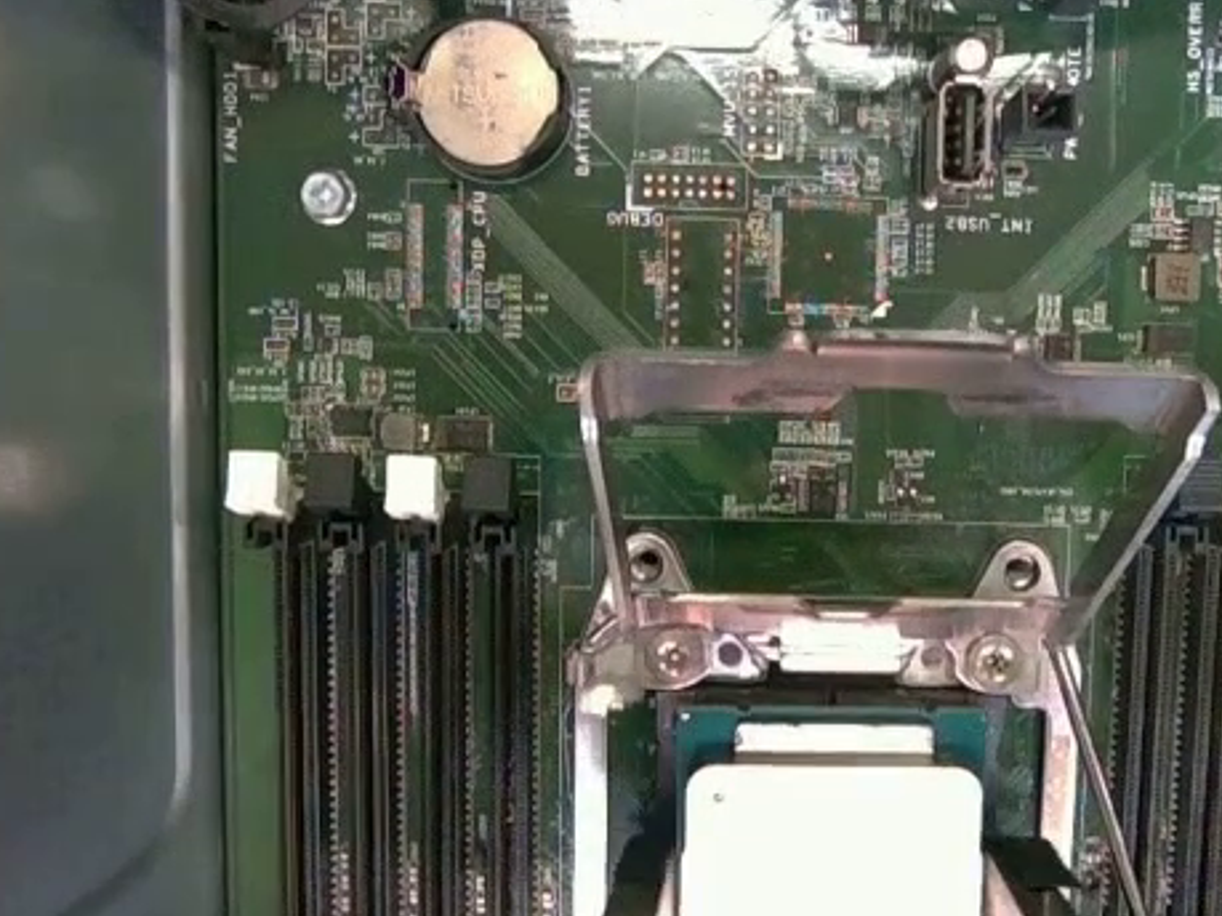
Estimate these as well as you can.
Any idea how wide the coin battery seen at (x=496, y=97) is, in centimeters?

That'd be about 2.2 centimeters.

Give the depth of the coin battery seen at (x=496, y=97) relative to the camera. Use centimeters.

That's 14.8 centimeters.

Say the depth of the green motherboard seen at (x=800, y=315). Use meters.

Roughly 0.157 meters.

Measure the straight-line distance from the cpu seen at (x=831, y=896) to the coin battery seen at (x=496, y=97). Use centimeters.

12.4 centimeters or so.

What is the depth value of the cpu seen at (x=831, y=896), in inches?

Depth: 6.0 inches.

